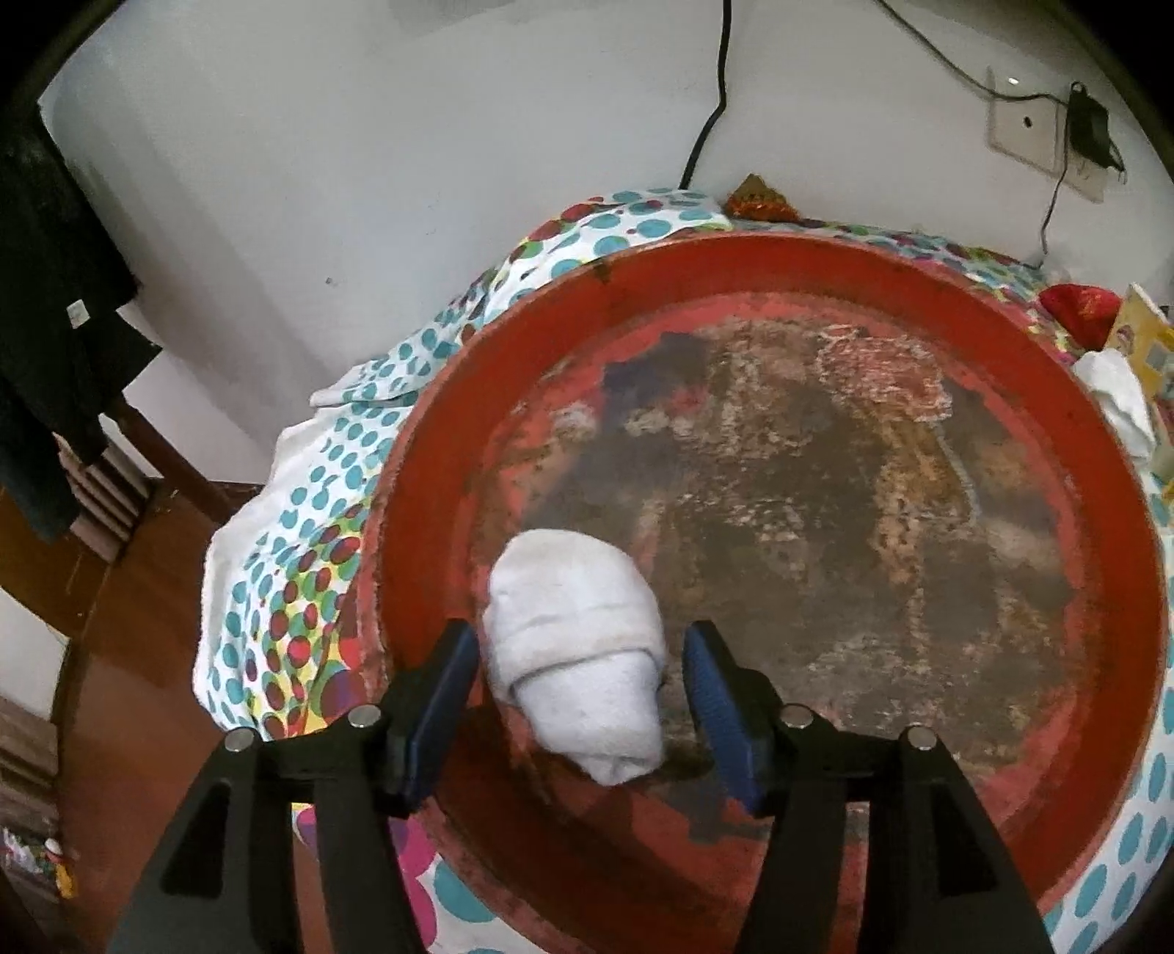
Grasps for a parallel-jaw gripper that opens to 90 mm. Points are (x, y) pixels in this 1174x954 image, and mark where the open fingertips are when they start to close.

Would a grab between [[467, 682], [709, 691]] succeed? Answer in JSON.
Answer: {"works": true}

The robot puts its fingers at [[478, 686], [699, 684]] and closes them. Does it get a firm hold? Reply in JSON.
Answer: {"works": true}

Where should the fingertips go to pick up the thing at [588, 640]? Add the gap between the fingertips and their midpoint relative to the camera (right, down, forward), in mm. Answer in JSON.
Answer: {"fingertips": [[471, 660], [705, 667]], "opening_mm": 72, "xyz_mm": [1, 47, 127]}

